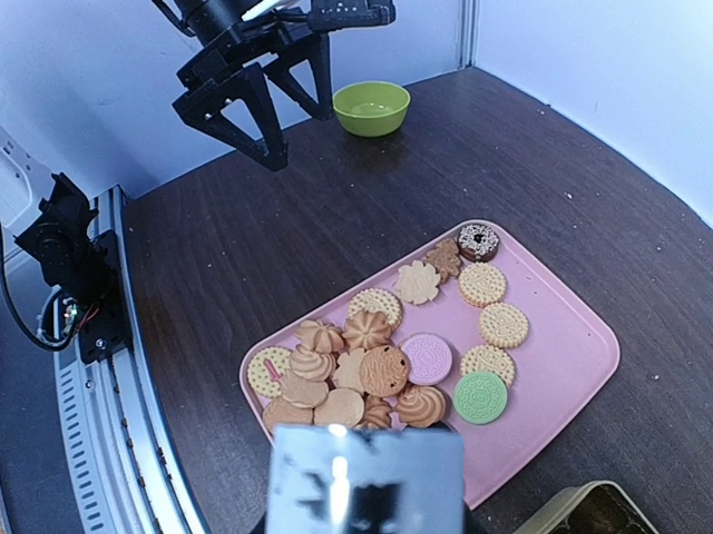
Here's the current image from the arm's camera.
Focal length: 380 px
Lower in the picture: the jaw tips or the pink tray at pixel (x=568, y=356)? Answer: The jaw tips are lower in the picture.
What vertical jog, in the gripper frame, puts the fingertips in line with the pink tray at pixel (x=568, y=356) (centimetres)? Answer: The TCP, moving up or down in the gripper's own frame to center on the pink tray at pixel (x=568, y=356), needs to go 11 centimetres down.
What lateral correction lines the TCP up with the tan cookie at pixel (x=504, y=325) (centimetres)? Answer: Roughly 12 centimetres right for the tan cookie at pixel (x=504, y=325).
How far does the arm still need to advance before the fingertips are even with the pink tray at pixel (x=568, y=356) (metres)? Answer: 0.18 metres.
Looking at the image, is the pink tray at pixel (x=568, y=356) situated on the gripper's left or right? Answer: Should be right.
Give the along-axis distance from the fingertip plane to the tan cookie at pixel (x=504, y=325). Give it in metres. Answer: The tan cookie at pixel (x=504, y=325) is 0.21 metres ahead.
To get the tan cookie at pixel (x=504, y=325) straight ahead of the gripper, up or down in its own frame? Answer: To aim directly at the tan cookie at pixel (x=504, y=325), the end effector must shift, in its own frame, down.
